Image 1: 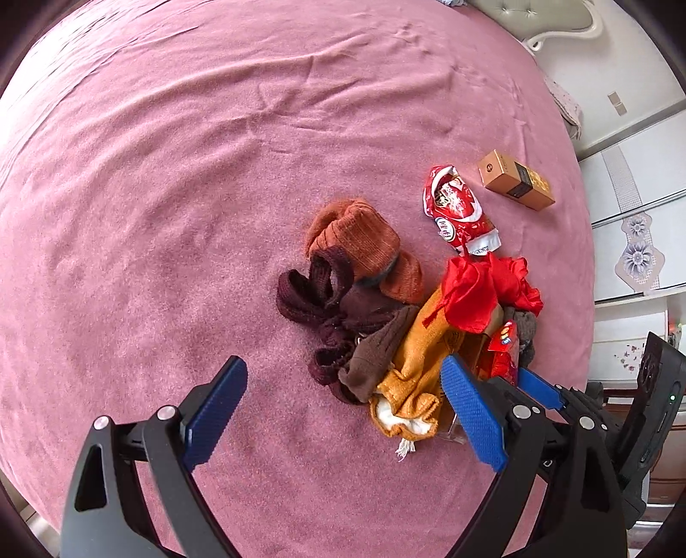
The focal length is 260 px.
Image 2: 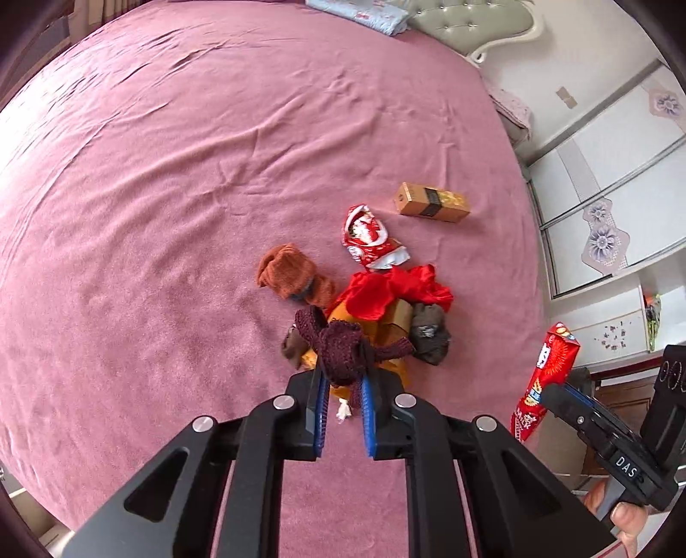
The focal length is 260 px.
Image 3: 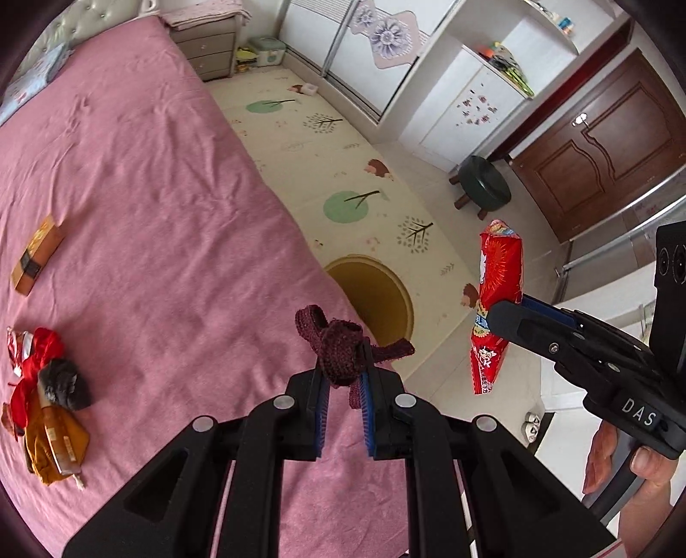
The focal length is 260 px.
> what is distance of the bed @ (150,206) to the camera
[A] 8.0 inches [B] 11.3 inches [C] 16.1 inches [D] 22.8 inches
[B] 11.3 inches
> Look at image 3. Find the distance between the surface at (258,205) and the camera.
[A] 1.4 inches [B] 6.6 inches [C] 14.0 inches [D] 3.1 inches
[C] 14.0 inches
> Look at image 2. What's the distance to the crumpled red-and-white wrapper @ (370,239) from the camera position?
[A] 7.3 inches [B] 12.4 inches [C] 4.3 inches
[B] 12.4 inches
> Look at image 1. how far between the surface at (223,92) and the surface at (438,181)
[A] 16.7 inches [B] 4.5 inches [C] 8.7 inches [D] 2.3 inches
[C] 8.7 inches
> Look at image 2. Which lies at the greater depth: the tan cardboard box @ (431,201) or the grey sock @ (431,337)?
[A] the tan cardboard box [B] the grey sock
[A] the tan cardboard box
